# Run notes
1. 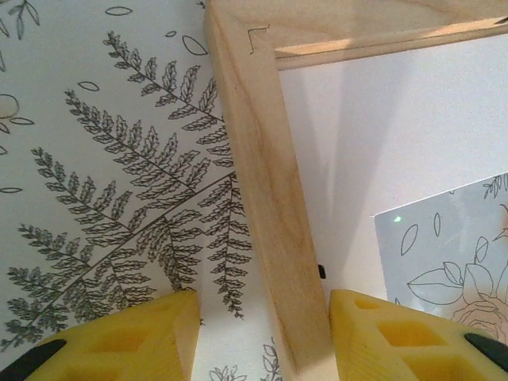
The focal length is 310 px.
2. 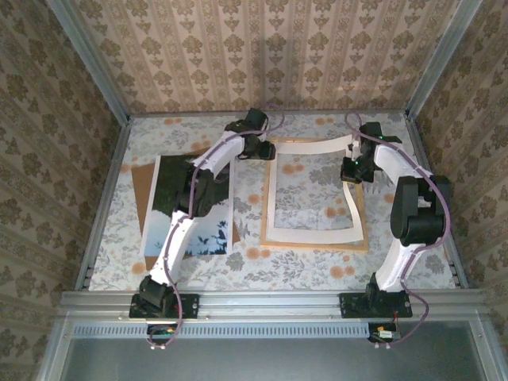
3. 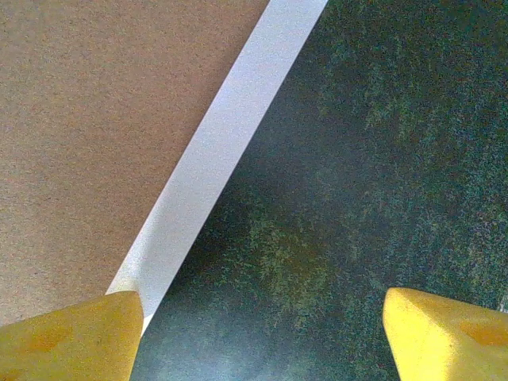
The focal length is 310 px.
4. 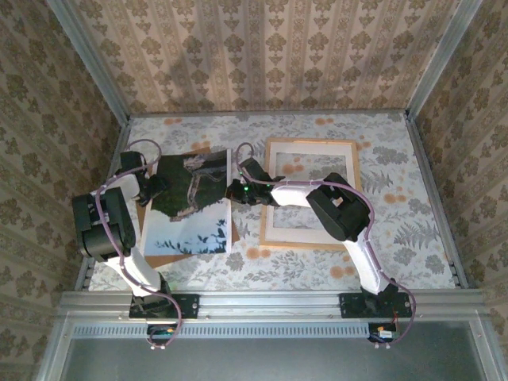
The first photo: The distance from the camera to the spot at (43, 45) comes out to three inches.
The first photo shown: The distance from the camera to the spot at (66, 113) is three inches.
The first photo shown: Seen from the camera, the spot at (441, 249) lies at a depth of five inches.
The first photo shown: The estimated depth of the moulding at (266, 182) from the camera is three inches.
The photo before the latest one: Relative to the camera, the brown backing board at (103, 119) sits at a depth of four inches.
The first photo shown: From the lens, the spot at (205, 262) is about four inches away.
